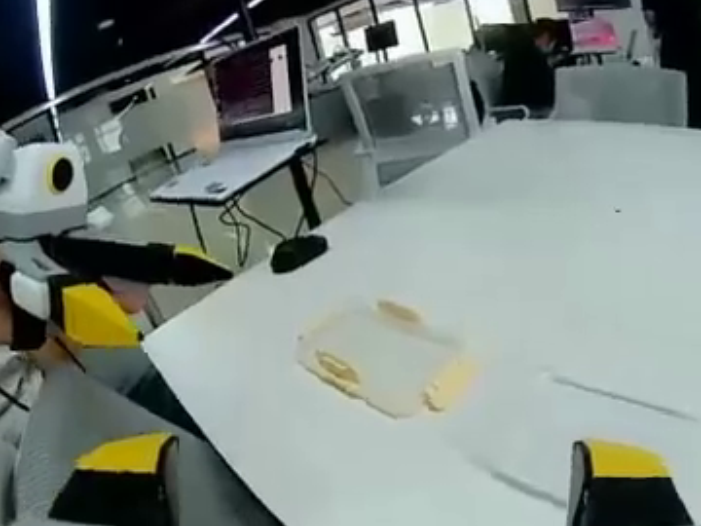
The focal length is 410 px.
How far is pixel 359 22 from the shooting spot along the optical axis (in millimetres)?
5085

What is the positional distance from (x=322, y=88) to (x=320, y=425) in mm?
5244

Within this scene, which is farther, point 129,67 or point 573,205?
point 129,67

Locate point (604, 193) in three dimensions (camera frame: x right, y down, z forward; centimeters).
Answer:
(42.6, -11.2, 58.7)

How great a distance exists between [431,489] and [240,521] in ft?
0.510

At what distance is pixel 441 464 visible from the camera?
0.937ft

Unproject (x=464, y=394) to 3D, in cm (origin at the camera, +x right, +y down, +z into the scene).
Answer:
(10.0, 11.8, 34.2)

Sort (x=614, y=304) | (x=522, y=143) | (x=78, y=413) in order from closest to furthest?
(x=78, y=413) < (x=614, y=304) < (x=522, y=143)

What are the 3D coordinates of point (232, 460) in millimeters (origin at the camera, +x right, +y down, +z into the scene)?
(-110, 183, 337)

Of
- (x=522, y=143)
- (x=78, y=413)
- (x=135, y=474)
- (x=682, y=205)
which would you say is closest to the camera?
(x=135, y=474)

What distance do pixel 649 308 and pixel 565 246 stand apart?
16.8cm

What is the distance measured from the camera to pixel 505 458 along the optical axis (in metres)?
0.271

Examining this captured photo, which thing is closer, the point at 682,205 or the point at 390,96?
the point at 682,205

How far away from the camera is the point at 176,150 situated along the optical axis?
5461mm

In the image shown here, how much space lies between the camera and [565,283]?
1.402 feet

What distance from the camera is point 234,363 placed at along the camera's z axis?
0.473 metres

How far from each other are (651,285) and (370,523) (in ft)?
1.242

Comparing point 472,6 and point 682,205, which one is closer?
point 682,205

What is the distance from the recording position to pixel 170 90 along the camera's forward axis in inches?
202.50

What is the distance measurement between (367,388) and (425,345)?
0.077m

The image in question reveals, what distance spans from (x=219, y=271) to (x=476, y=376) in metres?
0.242

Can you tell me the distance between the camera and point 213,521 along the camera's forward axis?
0.255 m

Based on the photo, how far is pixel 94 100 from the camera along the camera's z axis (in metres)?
4.649
